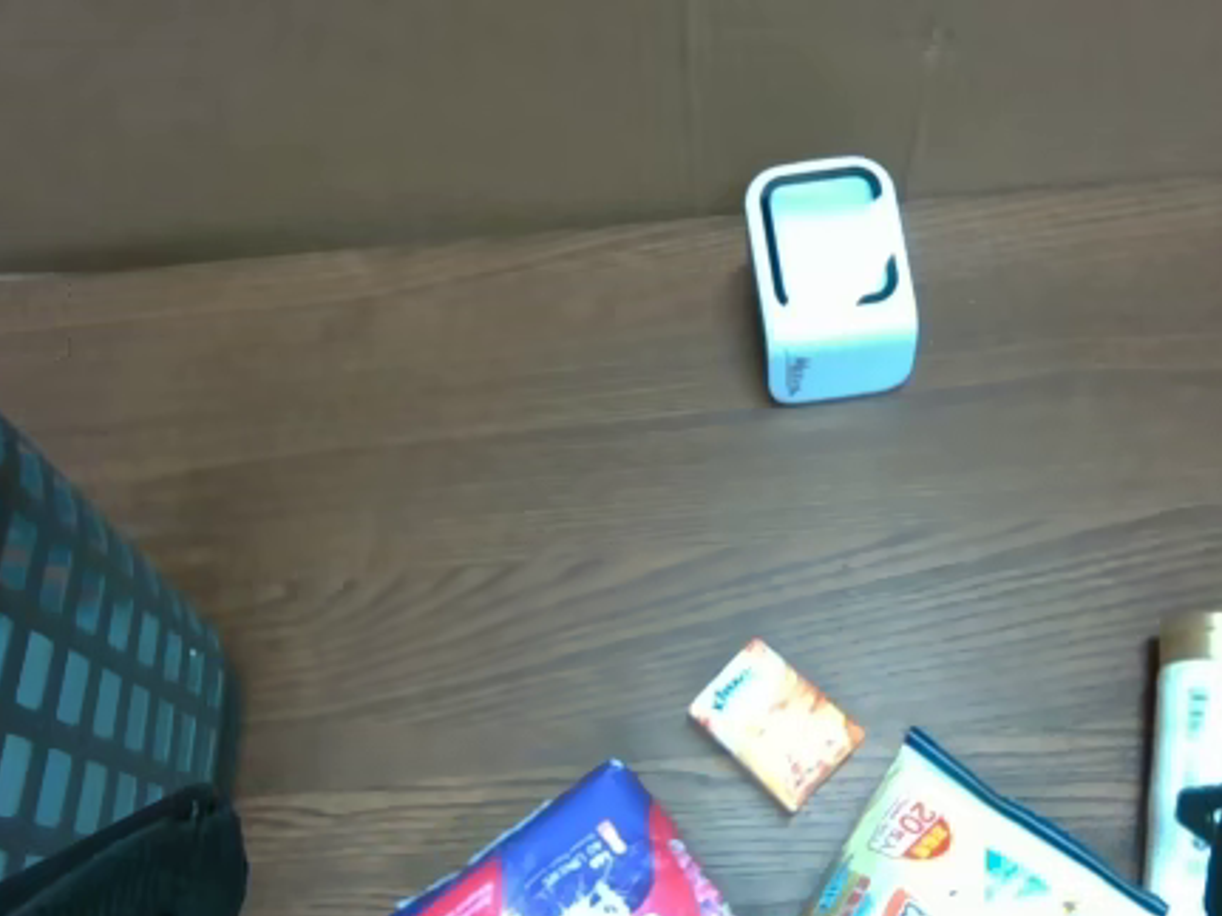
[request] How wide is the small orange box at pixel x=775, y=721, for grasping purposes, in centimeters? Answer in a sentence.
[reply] The estimated width of the small orange box at pixel x=775, y=721 is 5.5 centimetres.
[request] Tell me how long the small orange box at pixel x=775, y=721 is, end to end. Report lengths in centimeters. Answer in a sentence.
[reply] At its longest, the small orange box at pixel x=775, y=721 measures roughly 7.7 centimetres.
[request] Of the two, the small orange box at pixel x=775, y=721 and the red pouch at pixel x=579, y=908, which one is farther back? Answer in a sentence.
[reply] From the camera's viewpoint, the farther of the small orange box at pixel x=775, y=721 and the red pouch at pixel x=579, y=908 is the small orange box.
